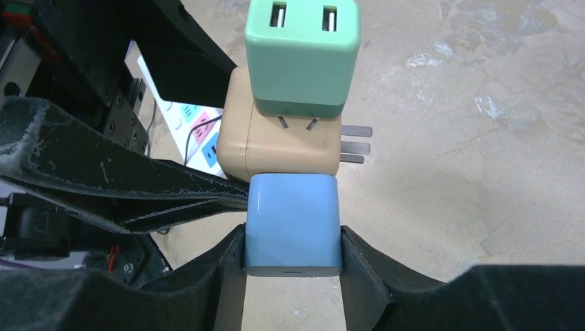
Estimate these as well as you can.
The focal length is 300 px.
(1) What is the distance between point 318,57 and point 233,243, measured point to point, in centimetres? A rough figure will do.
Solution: 7
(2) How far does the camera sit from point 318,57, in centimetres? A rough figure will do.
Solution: 10
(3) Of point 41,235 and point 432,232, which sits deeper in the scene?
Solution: point 41,235
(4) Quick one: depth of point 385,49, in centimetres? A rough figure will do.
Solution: 31
